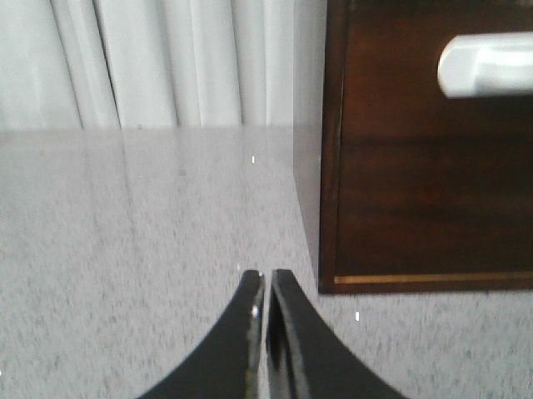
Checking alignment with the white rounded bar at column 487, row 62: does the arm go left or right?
I'd say right.
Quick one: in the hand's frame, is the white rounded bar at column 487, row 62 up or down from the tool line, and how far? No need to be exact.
It's 5 cm up.
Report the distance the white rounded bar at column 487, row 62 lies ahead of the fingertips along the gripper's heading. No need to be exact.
15 cm along the approach axis.
